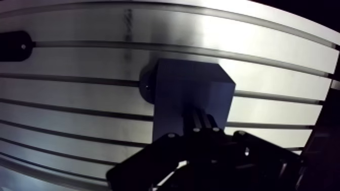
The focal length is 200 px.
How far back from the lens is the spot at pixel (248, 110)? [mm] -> 262 mm
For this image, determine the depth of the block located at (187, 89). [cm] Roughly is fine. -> 18 cm
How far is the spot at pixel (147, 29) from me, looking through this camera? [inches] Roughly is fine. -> 9 in
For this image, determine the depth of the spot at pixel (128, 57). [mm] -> 235 mm
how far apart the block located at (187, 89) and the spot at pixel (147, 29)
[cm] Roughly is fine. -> 9 cm
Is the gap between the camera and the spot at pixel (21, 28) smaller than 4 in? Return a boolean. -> false
